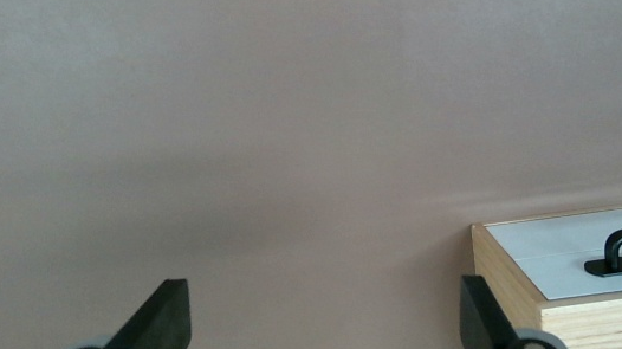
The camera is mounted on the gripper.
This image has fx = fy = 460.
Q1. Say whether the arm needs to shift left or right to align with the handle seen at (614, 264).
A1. Right for the handle seen at (614, 264).

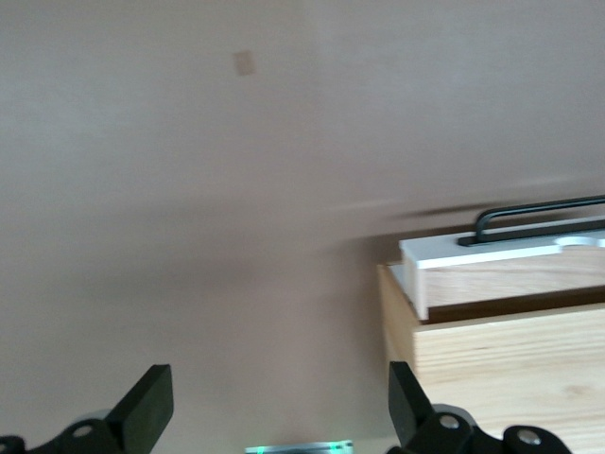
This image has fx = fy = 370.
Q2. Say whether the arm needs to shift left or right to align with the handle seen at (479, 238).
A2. Right for the handle seen at (479, 238).

